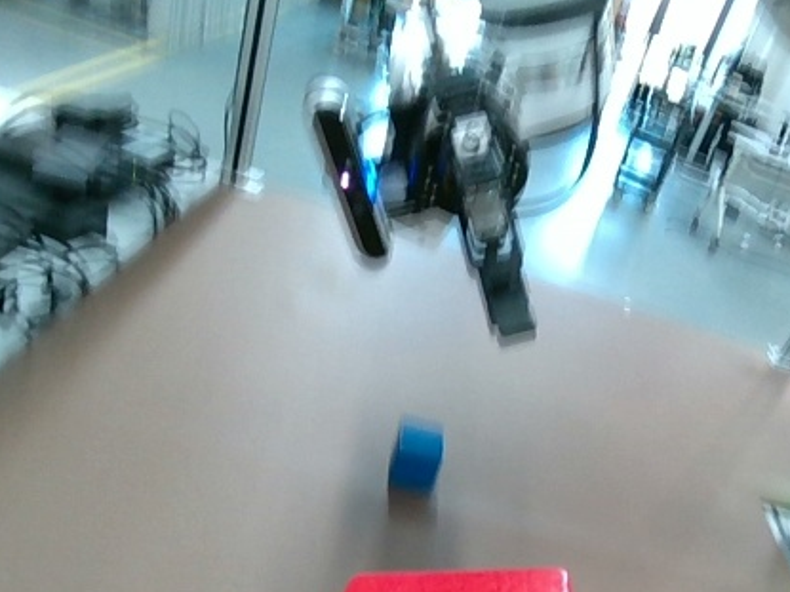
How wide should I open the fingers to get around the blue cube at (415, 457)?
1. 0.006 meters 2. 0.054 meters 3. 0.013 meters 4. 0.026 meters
2
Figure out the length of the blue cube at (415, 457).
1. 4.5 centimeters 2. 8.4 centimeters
2
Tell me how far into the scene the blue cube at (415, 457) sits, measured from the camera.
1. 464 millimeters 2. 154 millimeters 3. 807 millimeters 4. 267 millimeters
3
